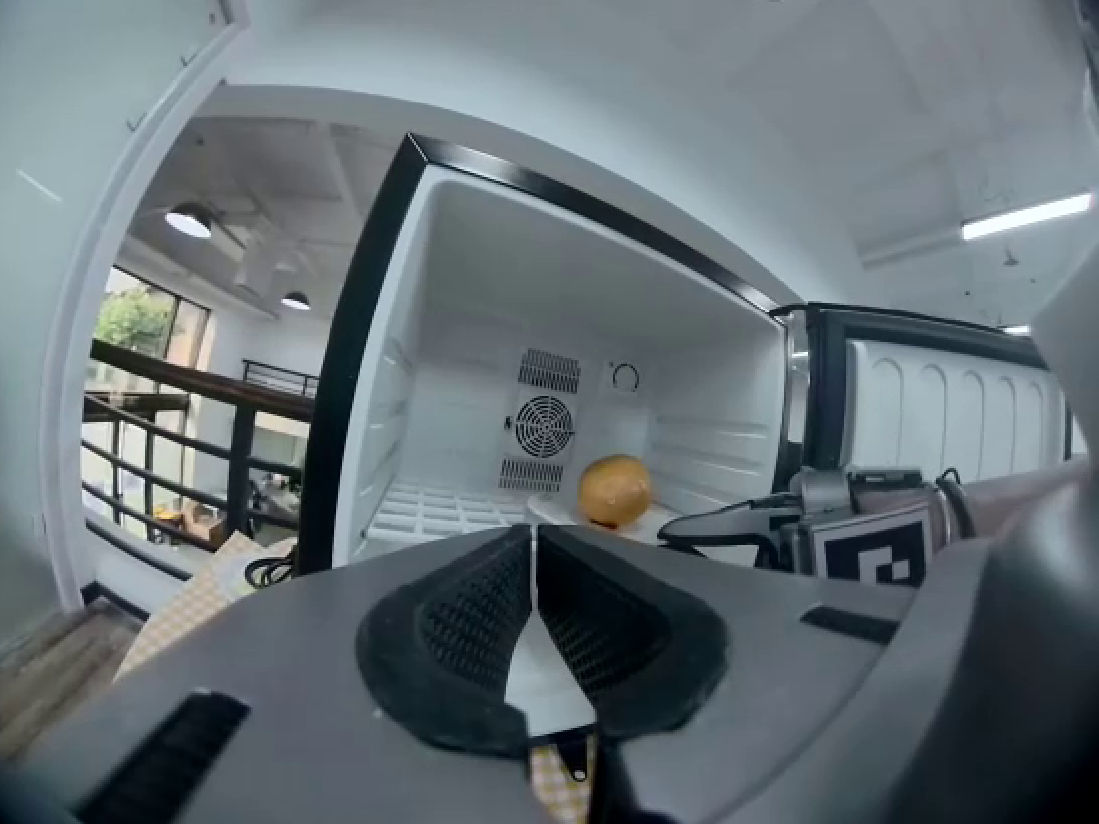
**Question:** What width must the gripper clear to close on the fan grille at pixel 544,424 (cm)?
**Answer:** Around 8.1 centimetres

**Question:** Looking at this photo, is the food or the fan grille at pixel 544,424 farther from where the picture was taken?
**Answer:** The fan grille

